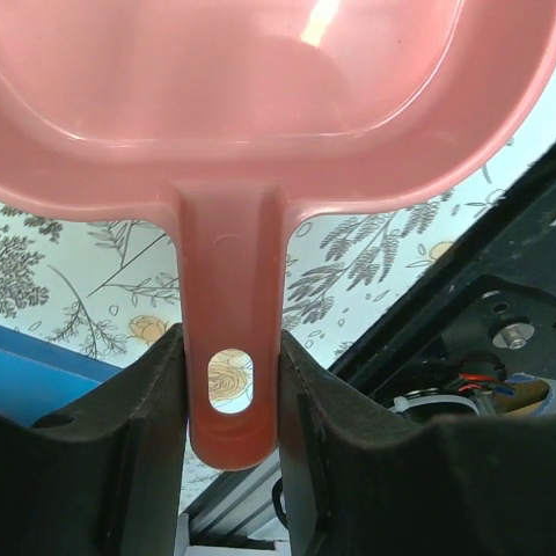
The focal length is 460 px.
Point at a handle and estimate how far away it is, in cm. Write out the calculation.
Location: (231, 242)
Edge pixels: (184, 326), (280, 326)
Apparent span = 280 - 184 = 96 px
Real span ≈ 2.5 cm
Distance from the camera = focal length × real span / apparent span = 460 × 2.5 / 96 = 12.0 cm
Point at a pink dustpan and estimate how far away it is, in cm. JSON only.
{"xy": [224, 122], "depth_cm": 12.1}
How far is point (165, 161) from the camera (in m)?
0.12
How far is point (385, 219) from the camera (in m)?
0.17
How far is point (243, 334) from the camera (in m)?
0.12
